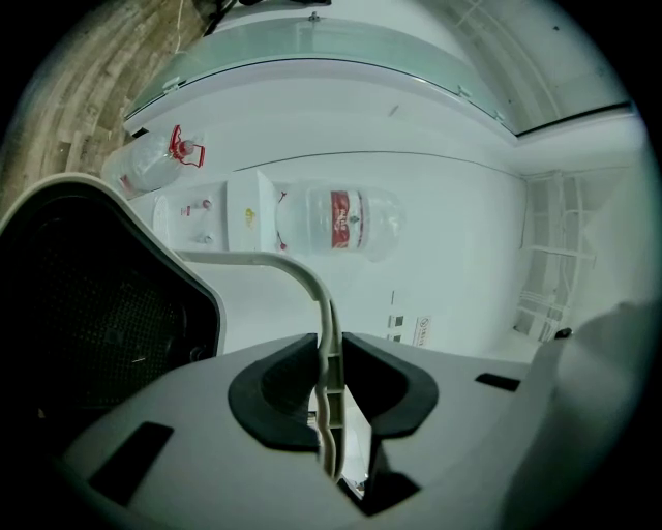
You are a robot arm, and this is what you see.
distance camera point x=435, y=276
[inches] Round it. about 32 inches
Let me know the depth of point x=342, y=159. [inches] Round it. about 25 inches
Judging from the image, how far is point x=377, y=178 from point x=435, y=276? [inches] Round it. about 25 inches
Length of the straight line joining point x=273, y=139 and point x=324, y=150? [inches] Round it. about 9 inches
the camera and point x=314, y=213 less than 40 inches apart? (yes/no) yes
